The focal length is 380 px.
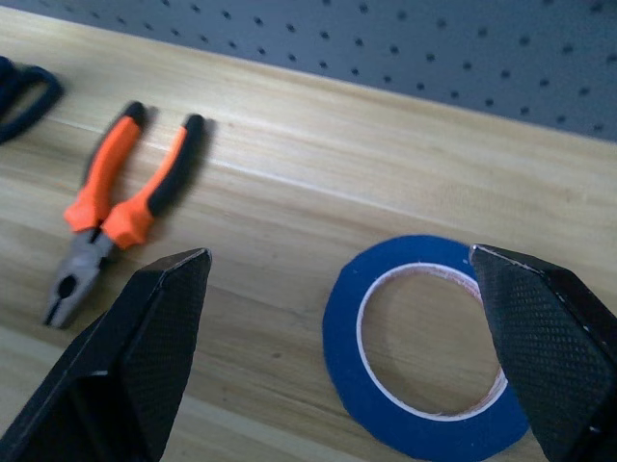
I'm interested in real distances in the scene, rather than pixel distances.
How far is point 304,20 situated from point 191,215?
15.0 cm

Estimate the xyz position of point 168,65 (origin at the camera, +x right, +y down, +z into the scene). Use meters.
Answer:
(-0.104, -0.127, 0.293)

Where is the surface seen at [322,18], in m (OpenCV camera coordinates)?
(0.014, -0.139, 0.248)

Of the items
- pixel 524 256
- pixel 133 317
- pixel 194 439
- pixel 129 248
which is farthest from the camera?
pixel 129 248

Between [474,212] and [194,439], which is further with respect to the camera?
[474,212]

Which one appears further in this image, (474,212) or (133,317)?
(474,212)

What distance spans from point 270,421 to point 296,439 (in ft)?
0.05

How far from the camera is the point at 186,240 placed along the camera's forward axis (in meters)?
0.23

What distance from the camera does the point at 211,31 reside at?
283mm

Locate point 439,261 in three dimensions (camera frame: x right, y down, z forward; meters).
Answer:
(0.079, 0.019, 0.215)

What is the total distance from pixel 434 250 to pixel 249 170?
126 mm

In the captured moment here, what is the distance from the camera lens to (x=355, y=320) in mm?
198

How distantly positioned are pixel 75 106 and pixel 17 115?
1.72 inches

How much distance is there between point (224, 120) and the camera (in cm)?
26.8

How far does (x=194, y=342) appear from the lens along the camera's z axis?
8.8cm

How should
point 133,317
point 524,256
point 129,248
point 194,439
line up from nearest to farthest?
point 133,317 → point 524,256 → point 194,439 → point 129,248

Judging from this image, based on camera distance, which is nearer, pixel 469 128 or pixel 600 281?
pixel 600 281

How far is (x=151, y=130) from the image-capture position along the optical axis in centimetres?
26.4

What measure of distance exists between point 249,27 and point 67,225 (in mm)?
182

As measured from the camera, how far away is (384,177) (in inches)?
9.68

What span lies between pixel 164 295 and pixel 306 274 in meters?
0.15

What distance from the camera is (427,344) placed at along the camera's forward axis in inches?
7.72

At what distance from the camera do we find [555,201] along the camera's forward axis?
0.24 meters
